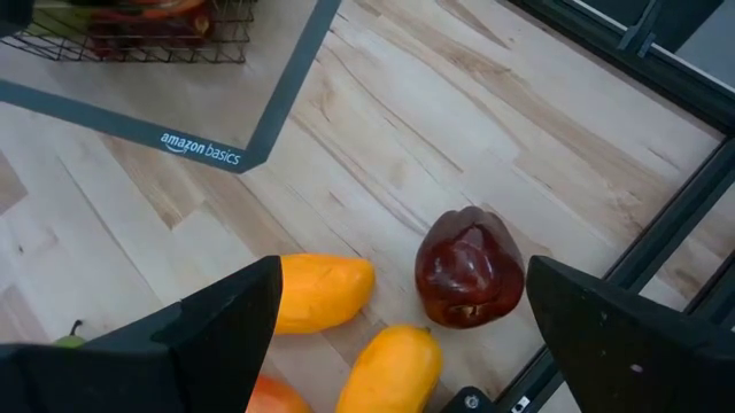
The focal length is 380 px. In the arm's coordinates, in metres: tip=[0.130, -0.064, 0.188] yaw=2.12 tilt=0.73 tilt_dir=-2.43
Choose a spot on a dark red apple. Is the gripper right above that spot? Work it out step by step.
Dark red apple: pixel (471, 280)
Going straight down, the gripper lands at: (418, 321)
Gap right in the picture ≈ 0.034 m
Gap up in the picture ≈ 0.020 m
Picture right, in the arm's axes = (cos(yaw), sin(yaw)) = (cos(2.12), sin(2.12)) = (-0.522, 0.853)
Picture up, in the arm's axes = (-sin(yaw), cos(yaw)) = (-0.853, -0.522)
Move = gap right × picture right + gap up × picture up = 0.034 × (-0.522, 0.853) + 0.020 × (-0.853, -0.522) = (-0.035, 0.019) m
Target = tip + move = (0.130, -0.064) + (-0.035, 0.019) = (0.095, -0.045) m
Distance to move = √((-0.035)² + 0.019²) = 0.040 m
Lined up (within 0.02 m)? 0.040 ≥ 0.02, so no
